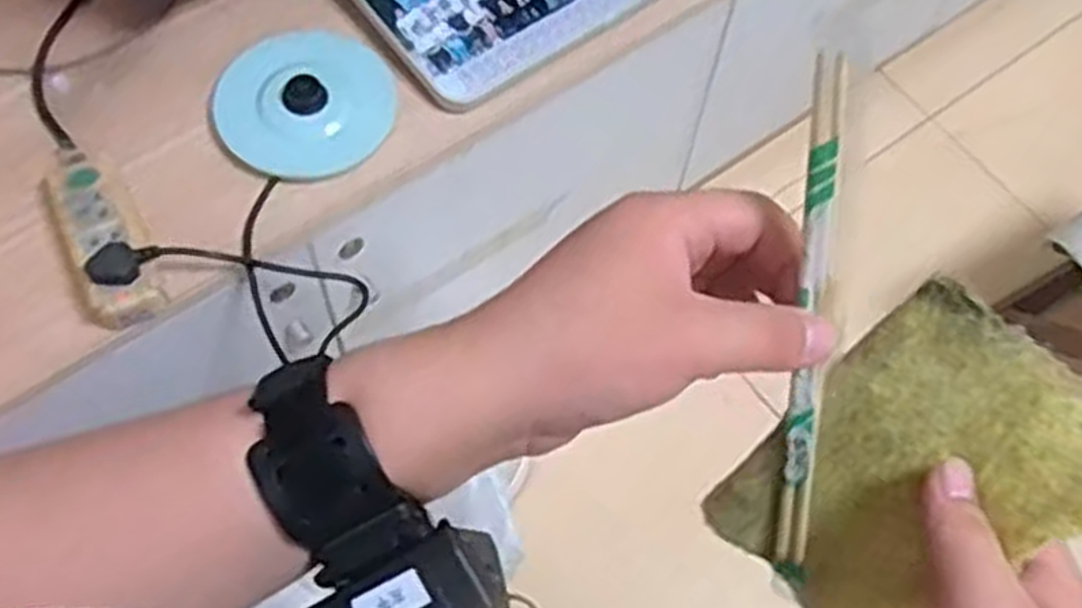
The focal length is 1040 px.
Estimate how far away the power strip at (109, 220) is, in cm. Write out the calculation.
Endpoints: (72, 149), (132, 324)
Physical size ≈ 14.7 cm
Size in the image = √((132 - 72)² + (324 - 149)²) = 185 px
Depth = focal length · physical size / size in the image = 1040 · 14.7 / 185 = 82.6 cm
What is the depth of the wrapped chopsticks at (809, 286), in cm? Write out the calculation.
Endpoints: (837, 50), (785, 584)
Physical size ≈ 18.6 cm
Size in the image = √((837 - 785)² + (584 - 50)²) = 537 px
Depth = focal length · physical size / size in the image = 1040 · 18.6 / 537 = 36.0 cm
